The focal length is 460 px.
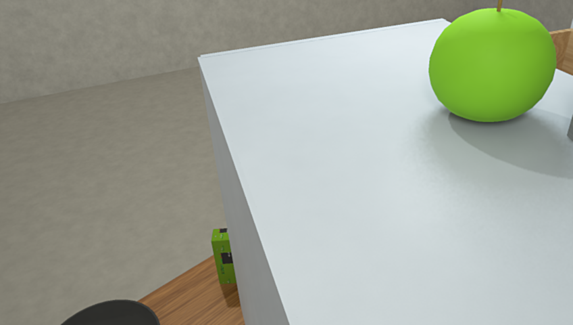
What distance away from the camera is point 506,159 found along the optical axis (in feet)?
0.938

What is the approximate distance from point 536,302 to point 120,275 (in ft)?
5.874

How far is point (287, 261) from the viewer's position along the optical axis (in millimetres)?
223

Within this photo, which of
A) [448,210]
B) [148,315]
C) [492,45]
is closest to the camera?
[448,210]

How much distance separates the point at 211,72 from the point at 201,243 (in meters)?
1.535

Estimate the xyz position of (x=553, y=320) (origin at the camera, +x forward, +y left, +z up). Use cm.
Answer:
(18.5, -10.7, -6.3)

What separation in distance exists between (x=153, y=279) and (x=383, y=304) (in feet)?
5.527

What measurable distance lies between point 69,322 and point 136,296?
109.4cm

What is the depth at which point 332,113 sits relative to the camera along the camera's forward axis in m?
0.357

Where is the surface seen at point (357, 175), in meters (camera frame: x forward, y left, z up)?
(0.282, -0.043, -0.008)

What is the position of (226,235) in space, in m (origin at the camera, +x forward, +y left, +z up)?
(0.701, 0.092, -0.111)

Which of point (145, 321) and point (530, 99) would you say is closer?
point (530, 99)

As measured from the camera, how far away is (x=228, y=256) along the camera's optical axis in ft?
2.330

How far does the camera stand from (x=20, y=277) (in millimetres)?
1805

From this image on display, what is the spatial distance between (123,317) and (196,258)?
1.173 meters

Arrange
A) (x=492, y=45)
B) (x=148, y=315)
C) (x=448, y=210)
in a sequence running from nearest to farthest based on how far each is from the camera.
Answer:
(x=448, y=210)
(x=492, y=45)
(x=148, y=315)

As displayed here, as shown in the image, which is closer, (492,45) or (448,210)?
(448,210)

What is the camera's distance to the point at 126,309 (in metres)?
0.669

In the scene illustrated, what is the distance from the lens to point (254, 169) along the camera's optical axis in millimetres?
296

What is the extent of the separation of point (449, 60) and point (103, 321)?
1.967 ft

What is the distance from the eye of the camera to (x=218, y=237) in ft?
2.291

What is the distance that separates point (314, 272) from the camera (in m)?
0.216

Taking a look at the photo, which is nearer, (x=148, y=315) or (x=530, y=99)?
(x=530, y=99)
